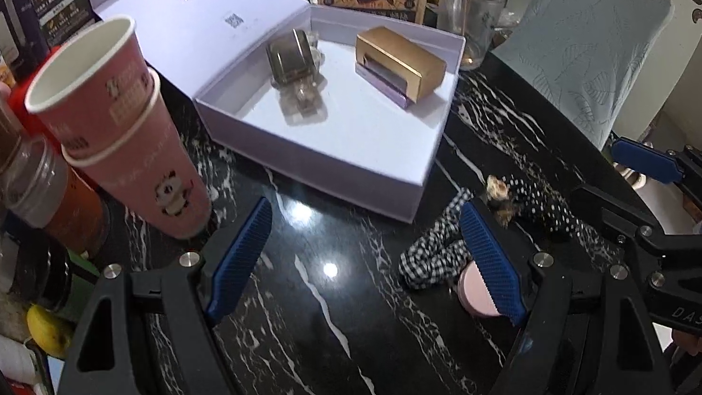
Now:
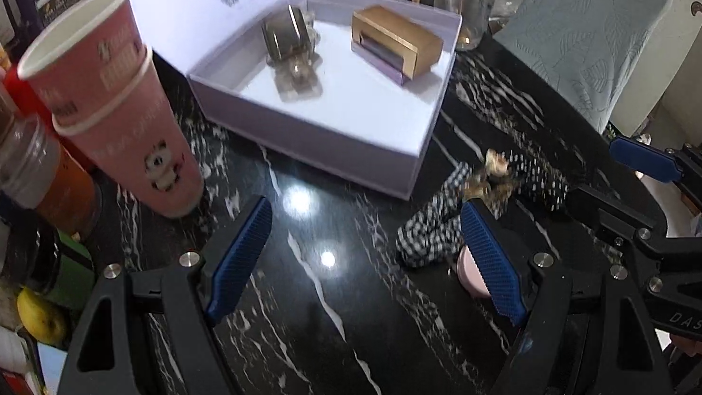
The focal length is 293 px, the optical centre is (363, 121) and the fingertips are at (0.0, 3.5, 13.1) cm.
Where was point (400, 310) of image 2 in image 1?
[403, 329]
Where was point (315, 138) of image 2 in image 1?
[321, 163]
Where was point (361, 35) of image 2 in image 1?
[365, 58]
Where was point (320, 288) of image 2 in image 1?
[326, 308]
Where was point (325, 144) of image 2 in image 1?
[330, 169]
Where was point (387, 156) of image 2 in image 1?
[391, 182]
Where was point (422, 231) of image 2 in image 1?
[424, 256]
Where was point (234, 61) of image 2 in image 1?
[239, 84]
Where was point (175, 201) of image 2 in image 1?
[184, 224]
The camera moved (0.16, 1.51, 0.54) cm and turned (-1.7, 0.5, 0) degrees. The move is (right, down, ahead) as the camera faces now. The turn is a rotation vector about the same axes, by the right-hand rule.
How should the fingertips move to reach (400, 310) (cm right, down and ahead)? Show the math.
In image 1: (403, 329)
Lens distortion: too large to triangulate
Estimated depth ~ 17.2 cm
Right of the camera ~ 2.6 cm
Down from the camera ~ 13.2 cm
From the fingertips = (right, down, depth) - fingertips = (2.6, 13.2, 17.2) - (0.0, 3.5, 13.1) = (2.6, 9.7, 4.1) cm
Between the fingers? no
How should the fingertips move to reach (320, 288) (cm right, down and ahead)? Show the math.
In image 1: (326, 308)
Lens distortion: too large to triangulate
Estimated depth ~ 18.1 cm
Right of the camera ~ -3.1 cm
Down from the camera ~ 11.8 cm
From the fingertips = (right, down, depth) - fingertips = (-3.1, 11.8, 18.1) - (0.0, 3.5, 13.1) = (-3.1, 8.3, 5.0) cm
Between the fingers? no
